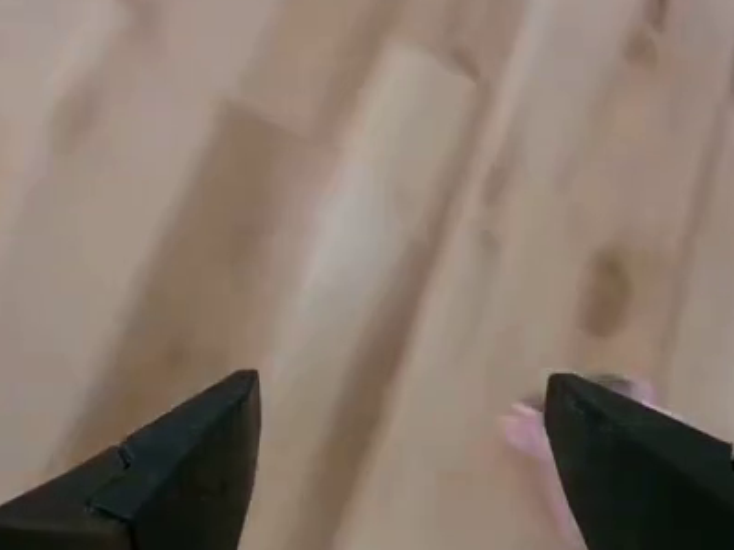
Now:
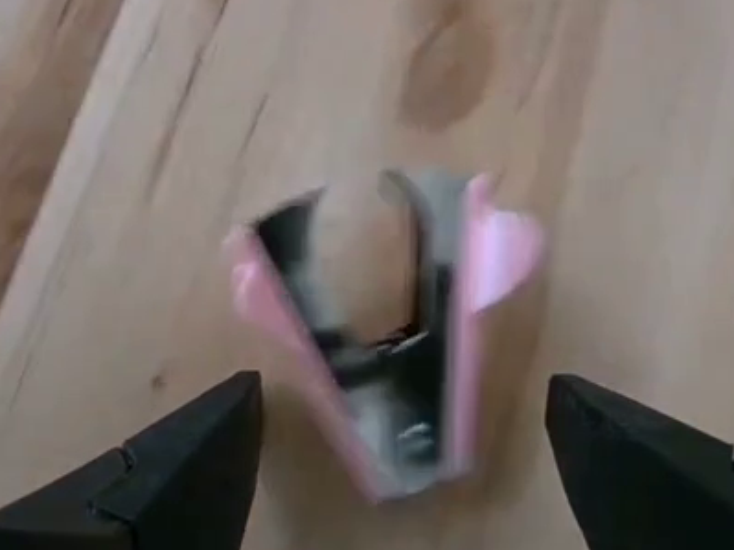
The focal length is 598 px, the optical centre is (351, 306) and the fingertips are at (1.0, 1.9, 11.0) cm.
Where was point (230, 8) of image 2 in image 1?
[499, 262]
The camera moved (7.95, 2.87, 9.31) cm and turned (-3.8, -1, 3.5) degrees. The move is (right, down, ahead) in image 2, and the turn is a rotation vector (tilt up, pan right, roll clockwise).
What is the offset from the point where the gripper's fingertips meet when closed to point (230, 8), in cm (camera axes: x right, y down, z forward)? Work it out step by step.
Match in image 1: (499, 262)
Lens distortion: small
Corrected for the turn = (499, 262) rotated by (3.8, 1, -3.5) degrees = (507, 212)
Parallax in x = 507 - 230 = 277 px
Pixels from centre = 507 - 351 = 156 px
Depth = (focal length × move right - pixels from centre × move ahead) / parallax = (598 × 7.95 - 156 × 9.31) / 277 = (4754.1 - 1452.36) / 277 = 3301.74 / 277 = 11.9 cm
Right of the camera = (x - centre x) × depth / focal length = (230 - 351) × 11.9 / 598 = -2.4 cm
Down from the camera = (y - centre y) × depth / focal length = (8 - 306) × 11.9 / 598 = -5.9 cm
From the fingertips = (right, down, depth) - fingertips = (-2.4, -5.9, 11.9) - (1.0, 1.9, 11.0) = (-3.4, -7.8, 0.9) cm
Would closing now pinch that exact spot? no
